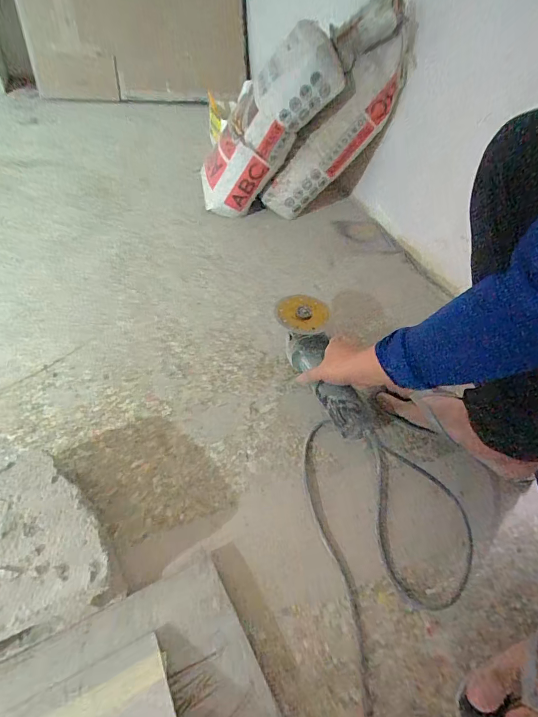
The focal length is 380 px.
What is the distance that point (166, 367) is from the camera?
27.96 inches

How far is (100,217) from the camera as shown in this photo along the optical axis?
1.02m

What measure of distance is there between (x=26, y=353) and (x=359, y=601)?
2.231ft

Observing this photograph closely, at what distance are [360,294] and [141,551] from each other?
741 millimetres

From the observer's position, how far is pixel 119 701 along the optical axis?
36.8 centimetres

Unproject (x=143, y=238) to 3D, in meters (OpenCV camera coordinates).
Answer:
(-0.317, -0.303, 0.969)

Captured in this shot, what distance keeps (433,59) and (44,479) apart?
127.6 cm

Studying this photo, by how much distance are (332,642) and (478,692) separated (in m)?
0.16

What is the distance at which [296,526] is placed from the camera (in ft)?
1.74

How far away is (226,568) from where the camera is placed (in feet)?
1.58

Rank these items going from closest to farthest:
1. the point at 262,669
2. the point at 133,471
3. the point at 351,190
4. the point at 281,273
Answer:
1. the point at 262,669
2. the point at 133,471
3. the point at 281,273
4. the point at 351,190

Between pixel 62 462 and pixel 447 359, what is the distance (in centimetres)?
56.2

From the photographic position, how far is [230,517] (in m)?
0.53

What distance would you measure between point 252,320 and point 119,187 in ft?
2.51

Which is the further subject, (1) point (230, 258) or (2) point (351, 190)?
(2) point (351, 190)

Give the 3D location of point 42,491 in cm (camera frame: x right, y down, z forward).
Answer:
(-26.1, 15.4, 44.5)

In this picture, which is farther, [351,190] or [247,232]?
[351,190]

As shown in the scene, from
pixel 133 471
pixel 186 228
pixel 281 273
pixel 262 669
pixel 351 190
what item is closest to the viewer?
pixel 262 669

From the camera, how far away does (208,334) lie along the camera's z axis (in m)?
0.78

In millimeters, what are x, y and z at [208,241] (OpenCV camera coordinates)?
(-168, -323, 1064)

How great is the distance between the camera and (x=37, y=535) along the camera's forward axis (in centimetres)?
41.2

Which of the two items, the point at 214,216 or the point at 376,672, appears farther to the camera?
the point at 214,216

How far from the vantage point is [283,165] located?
1.08 m
